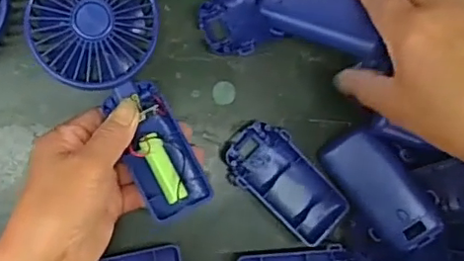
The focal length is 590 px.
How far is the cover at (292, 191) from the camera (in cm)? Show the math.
Edges: (231, 135), (336, 226)
Real size ≈ 10.3 cm
Size in pixels = √((336 − 231)² + (226 − 135)²) = 139 px
Depth = focal length × real size ÷ size in pixels = 590 × 10.3 ÷ 139 = 43.7 cm
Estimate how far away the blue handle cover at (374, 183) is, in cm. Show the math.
Edges: (341, 135), (426, 243)
Real size ≈ 10.0 cm
Size in pixels = √((426 − 341)² + (243 − 135)²) = 137 px
Depth = focal length × real size ÷ size in pixels = 590 × 10.0 ÷ 137 = 43.1 cm
